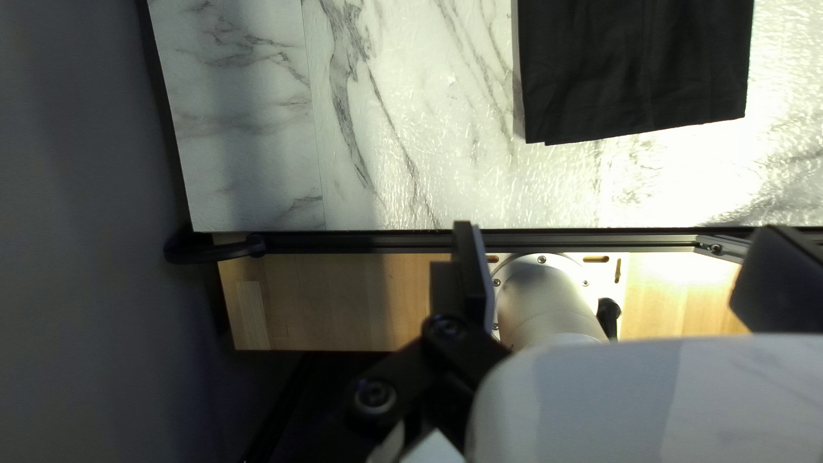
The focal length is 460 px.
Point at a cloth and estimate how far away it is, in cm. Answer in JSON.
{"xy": [635, 63], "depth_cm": 42.6}
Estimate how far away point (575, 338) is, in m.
0.36
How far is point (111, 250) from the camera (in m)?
0.44
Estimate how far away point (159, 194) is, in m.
0.51
